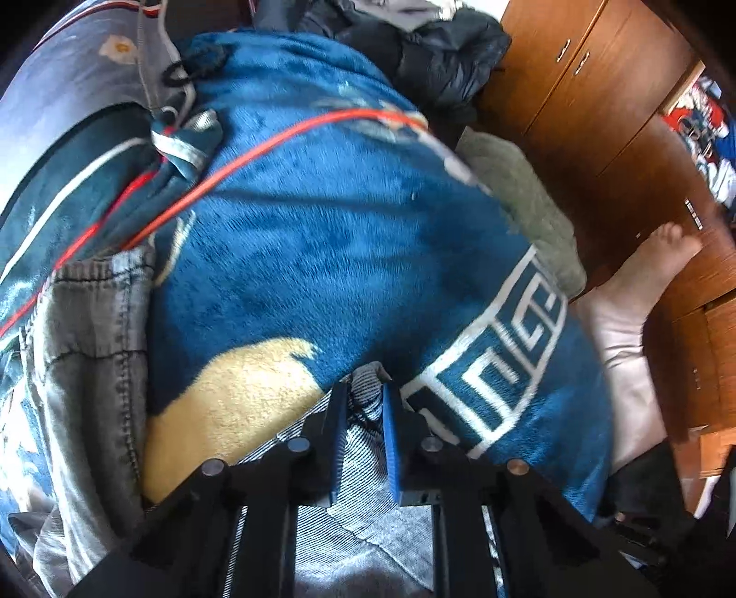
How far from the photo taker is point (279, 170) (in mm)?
152

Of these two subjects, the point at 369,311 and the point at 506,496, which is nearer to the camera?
the point at 506,496

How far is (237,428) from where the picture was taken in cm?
12.0

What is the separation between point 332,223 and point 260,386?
0.093 meters

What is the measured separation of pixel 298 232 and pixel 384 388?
9.2cm

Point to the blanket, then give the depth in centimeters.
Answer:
[321, 253], 14.4 centimeters

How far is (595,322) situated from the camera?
229 mm

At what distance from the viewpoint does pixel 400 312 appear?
0.469ft

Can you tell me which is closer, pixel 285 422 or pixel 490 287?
pixel 285 422

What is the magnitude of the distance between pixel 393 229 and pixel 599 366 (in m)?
0.223

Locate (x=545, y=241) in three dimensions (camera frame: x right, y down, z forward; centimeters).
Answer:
(46.9, -19.1, 59.8)

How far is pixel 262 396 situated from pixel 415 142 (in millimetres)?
207

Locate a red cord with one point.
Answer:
[275,142]

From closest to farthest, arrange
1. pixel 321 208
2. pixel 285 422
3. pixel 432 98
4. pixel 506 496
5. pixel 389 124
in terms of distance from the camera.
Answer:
pixel 506 496 → pixel 285 422 → pixel 321 208 → pixel 389 124 → pixel 432 98

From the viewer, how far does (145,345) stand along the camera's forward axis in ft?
0.389

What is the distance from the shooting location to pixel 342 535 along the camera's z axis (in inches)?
4.07

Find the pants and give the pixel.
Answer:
(363, 400)

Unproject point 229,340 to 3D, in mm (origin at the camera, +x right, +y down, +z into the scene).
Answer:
(-66, 12, 128)

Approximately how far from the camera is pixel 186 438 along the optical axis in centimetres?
11.4

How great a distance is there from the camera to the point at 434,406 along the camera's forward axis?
0.134 m
